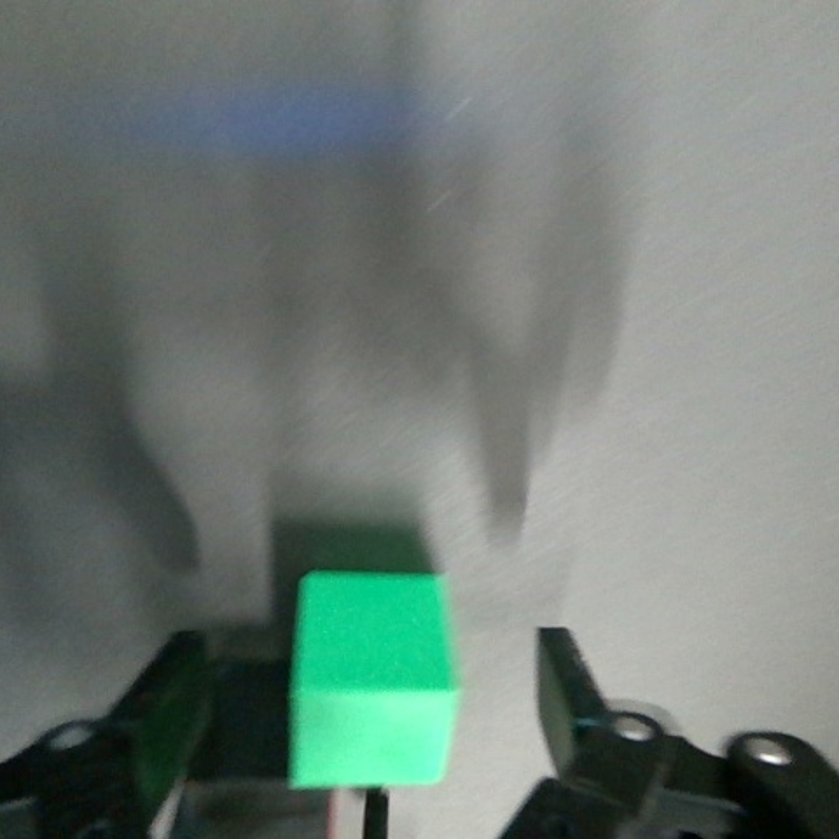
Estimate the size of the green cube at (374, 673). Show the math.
Real span ≈ 4.6 cm
Opposite edges: (374, 574), (374, 785)
Span in pixels = 785 - 574 = 211 px
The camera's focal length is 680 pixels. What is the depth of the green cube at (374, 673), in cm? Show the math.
Depth = focal length * real span / span in pixels = 680 * 4.6 / 211 = 14.8 cm
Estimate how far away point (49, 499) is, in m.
0.155
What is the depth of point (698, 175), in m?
0.124
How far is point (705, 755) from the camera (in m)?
0.111
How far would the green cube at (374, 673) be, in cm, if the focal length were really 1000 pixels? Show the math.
Depth = focal length * real span / span in pixels = 1000 * 4.6 / 211 = 21.8 cm
